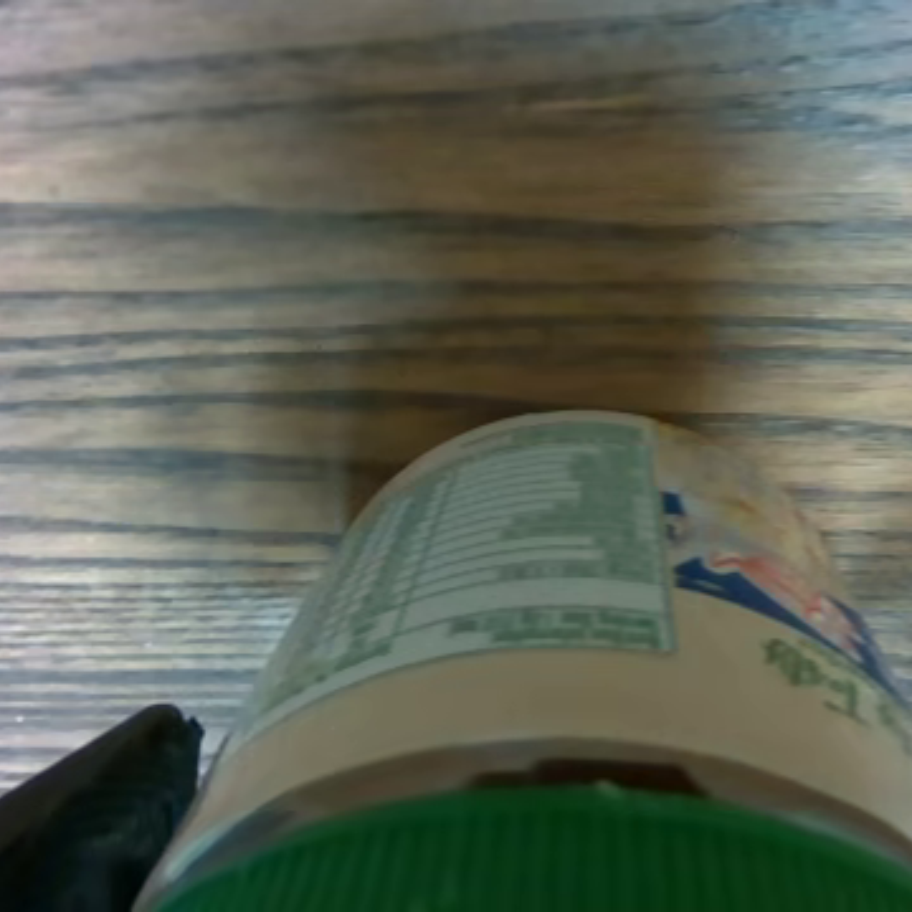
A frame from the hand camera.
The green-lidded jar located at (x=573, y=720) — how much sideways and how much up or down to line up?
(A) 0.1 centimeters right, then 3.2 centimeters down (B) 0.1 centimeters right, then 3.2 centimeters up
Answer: B
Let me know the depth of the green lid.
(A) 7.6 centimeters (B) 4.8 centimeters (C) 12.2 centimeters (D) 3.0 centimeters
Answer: B
